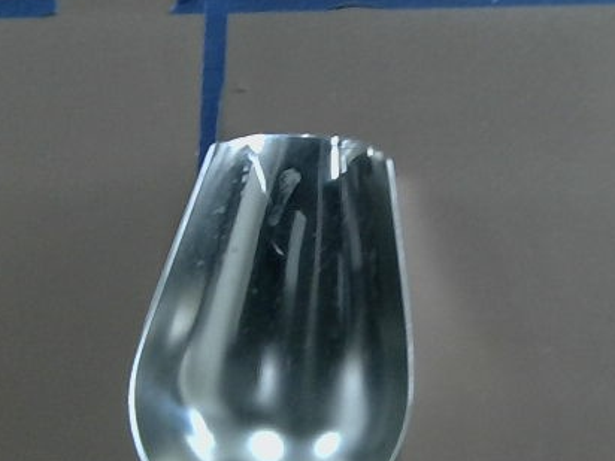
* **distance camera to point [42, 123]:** 308 mm
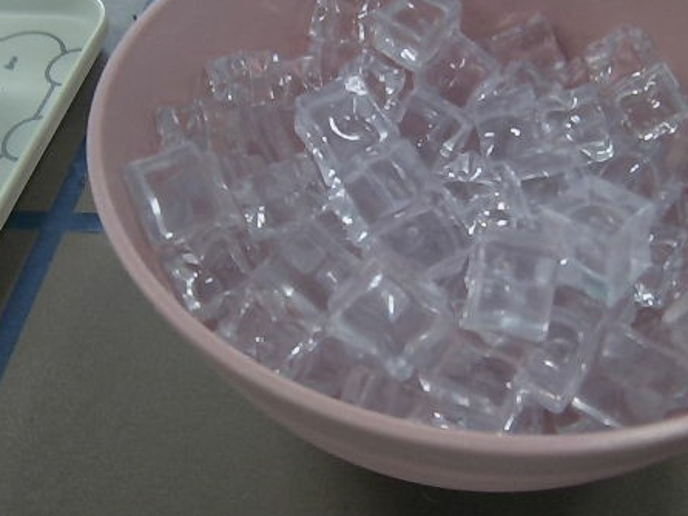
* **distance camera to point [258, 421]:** 229 mm
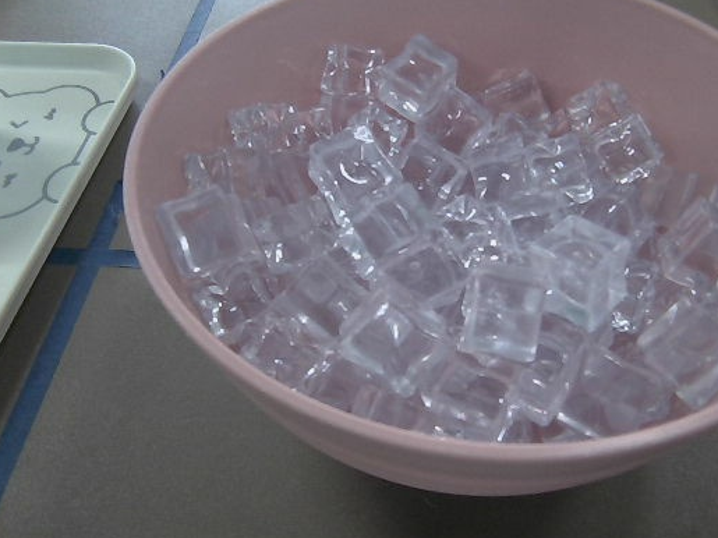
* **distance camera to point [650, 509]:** 206 mm
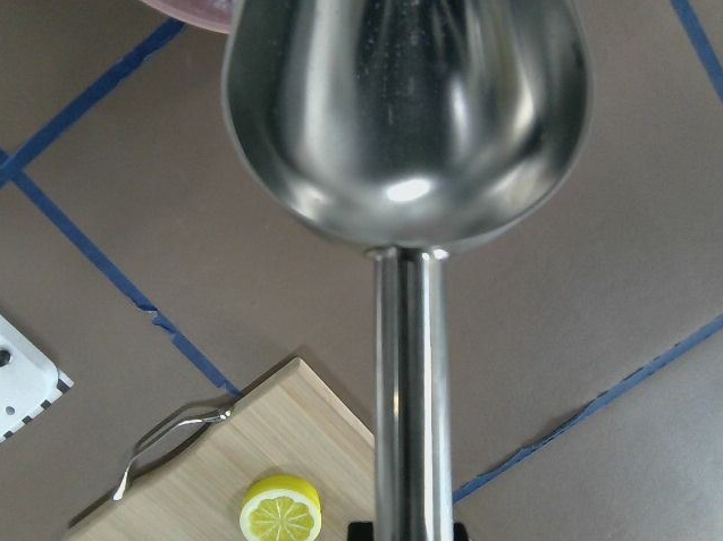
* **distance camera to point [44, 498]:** 404 mm
